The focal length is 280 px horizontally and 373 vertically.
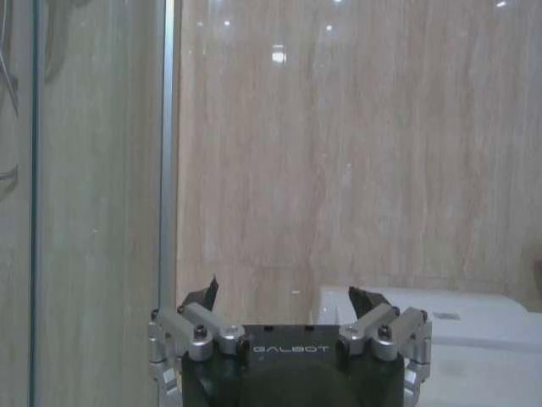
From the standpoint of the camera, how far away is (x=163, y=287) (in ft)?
2.295

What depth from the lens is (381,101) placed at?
0.690 meters

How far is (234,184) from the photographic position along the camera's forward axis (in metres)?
0.721

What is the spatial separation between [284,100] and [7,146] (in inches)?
30.37

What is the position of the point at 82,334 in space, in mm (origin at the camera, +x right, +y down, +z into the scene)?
(-492, 238, 705)

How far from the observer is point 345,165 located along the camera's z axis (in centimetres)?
69.8

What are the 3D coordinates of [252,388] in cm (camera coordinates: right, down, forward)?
(-0.8, 5.2, 10.7)

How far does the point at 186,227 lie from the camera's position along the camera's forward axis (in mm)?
733

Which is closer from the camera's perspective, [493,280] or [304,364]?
[304,364]

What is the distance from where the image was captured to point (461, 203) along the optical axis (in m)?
0.678

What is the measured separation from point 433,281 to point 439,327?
0.291 metres

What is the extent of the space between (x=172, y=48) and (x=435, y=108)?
2.234 feet

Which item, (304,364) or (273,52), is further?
(273,52)

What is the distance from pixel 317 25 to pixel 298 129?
0.685 ft

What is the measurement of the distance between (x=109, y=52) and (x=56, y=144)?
0.776ft

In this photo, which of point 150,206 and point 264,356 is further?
point 150,206

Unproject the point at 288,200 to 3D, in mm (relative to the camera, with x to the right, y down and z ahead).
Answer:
(41, -21, 709)

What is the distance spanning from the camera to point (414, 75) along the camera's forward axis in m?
0.685

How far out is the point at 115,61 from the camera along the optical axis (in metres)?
0.730

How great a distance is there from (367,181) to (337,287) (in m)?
0.221

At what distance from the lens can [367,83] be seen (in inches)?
27.28
